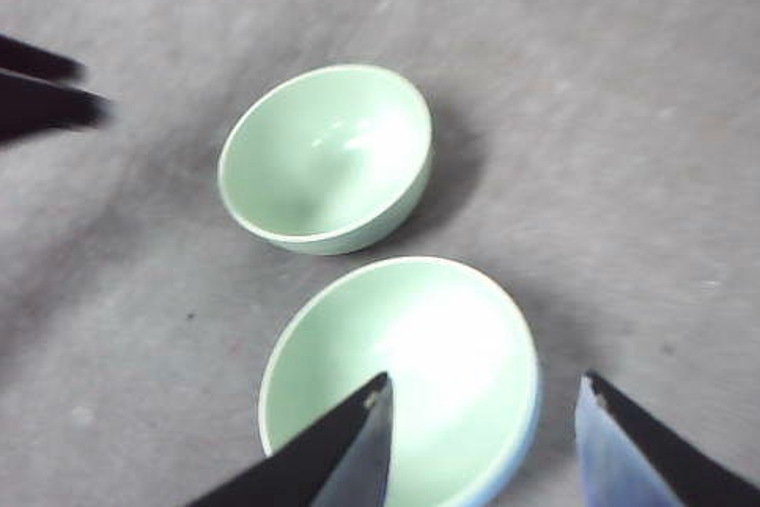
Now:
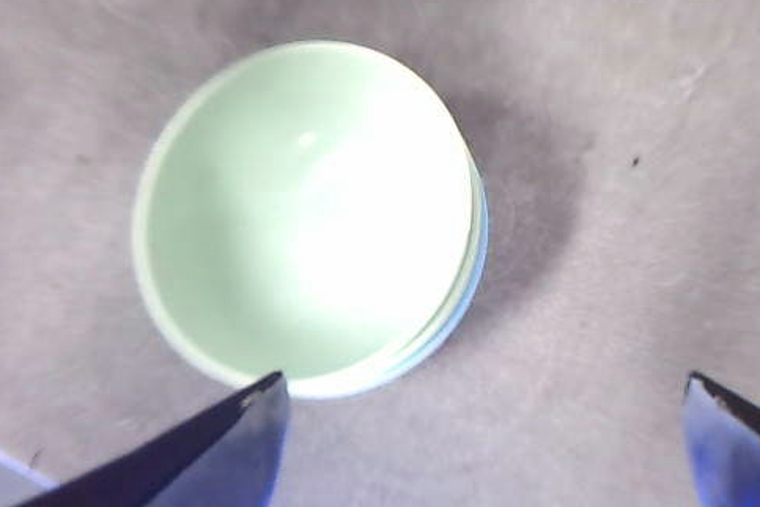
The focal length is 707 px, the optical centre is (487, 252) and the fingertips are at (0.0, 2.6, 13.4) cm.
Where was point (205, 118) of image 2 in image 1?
[323, 306]
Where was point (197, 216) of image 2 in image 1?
[307, 376]
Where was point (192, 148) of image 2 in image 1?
[311, 327]
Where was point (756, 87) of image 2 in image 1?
out of view
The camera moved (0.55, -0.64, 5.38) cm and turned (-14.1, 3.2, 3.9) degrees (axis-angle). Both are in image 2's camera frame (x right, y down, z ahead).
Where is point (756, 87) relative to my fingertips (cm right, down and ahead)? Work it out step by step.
Match in image 1: out of view, so can't triangulate
Estimated depth ≈ 34.1 cm
Right of the camera ≈ 12.8 cm
Down from the camera ≈ -7.9 cm
From the fingertips = (right, down, depth) - fingertips = (12.8, -7.9, 34.1) - (0.0, 2.6, 13.4) = (12.8, -10.5, 20.7) cm
Is that point where the fingertips would close? no
